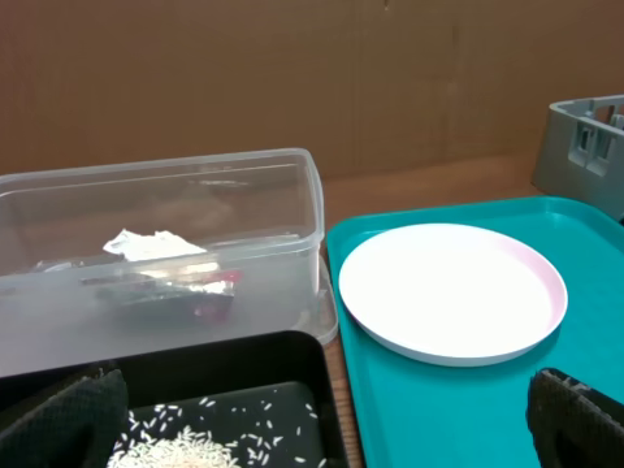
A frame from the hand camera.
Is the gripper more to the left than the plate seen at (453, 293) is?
Yes
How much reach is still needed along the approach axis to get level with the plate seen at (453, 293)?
0.241 m
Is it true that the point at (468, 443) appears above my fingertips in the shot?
No
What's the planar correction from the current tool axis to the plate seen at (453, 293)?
Right by 0.109 m, down by 0.137 m
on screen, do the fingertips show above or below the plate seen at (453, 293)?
Below
